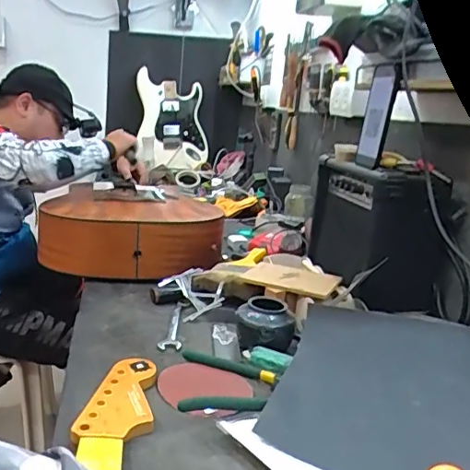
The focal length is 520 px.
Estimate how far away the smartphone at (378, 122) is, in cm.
83.3
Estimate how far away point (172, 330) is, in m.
0.84
